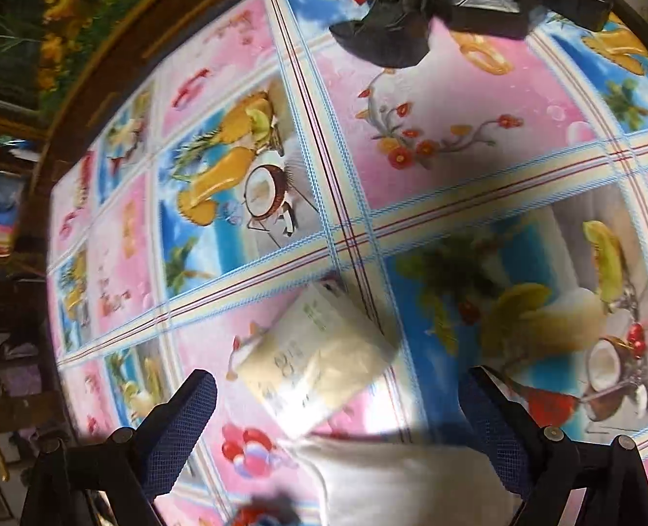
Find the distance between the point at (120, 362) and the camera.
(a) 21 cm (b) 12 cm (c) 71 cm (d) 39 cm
a
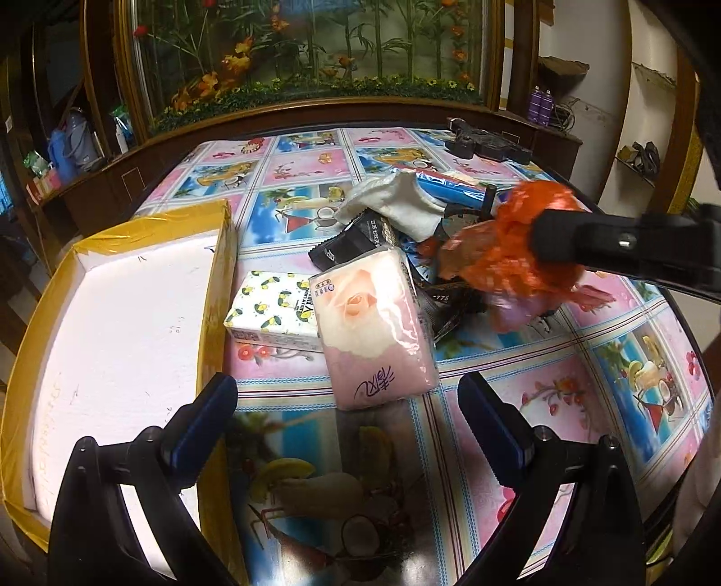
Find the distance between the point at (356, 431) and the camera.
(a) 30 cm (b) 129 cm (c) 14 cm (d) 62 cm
c
